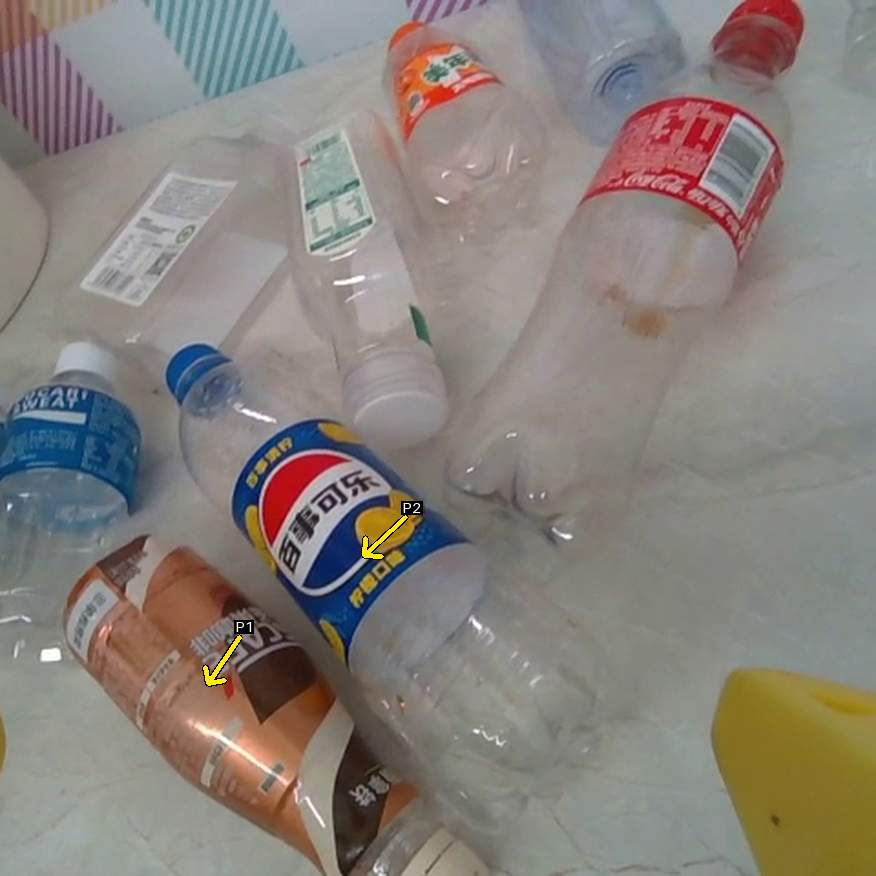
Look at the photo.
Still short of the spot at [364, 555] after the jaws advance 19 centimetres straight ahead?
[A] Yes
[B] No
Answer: B
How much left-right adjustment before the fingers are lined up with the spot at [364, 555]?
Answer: Right: 0.4 centimetres.
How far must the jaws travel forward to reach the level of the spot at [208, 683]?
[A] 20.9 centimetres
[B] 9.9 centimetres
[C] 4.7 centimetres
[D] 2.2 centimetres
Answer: B
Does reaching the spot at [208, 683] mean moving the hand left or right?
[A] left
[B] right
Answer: A
